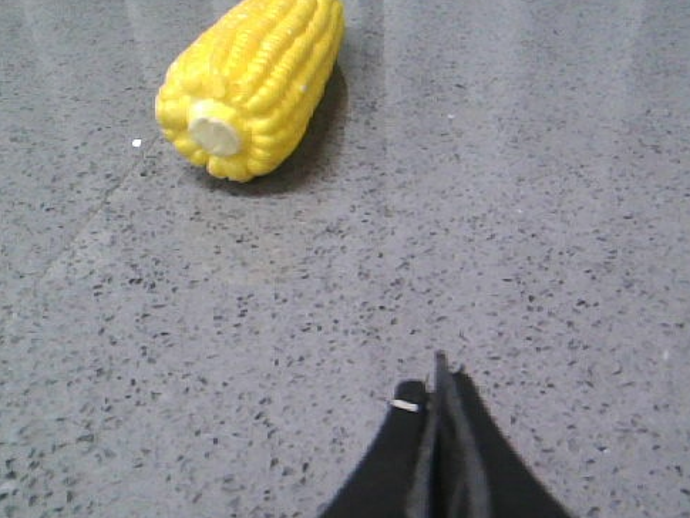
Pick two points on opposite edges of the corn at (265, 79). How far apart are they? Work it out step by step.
Actual size ≈ 5.3 cm
Endpoints: (212, 26), (309, 122)
Size in the image = √((309 - 212)² + (122 - 26)²) = 136 px
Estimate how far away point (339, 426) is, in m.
0.17
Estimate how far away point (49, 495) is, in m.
0.15
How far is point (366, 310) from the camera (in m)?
0.21
